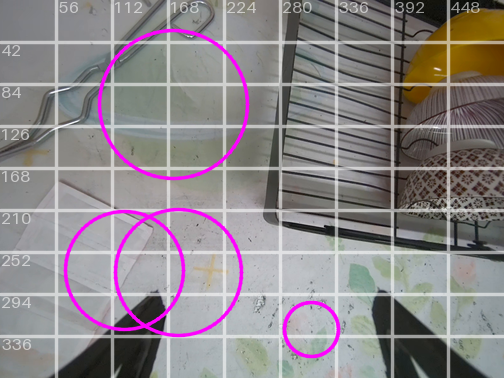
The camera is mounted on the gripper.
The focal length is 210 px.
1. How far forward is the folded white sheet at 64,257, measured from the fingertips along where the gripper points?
78 millimetres
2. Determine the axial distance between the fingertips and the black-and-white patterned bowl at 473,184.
94 millimetres
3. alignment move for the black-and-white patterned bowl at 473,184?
170 millimetres right; 8 millimetres up
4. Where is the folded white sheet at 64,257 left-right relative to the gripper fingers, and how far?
174 millimetres left
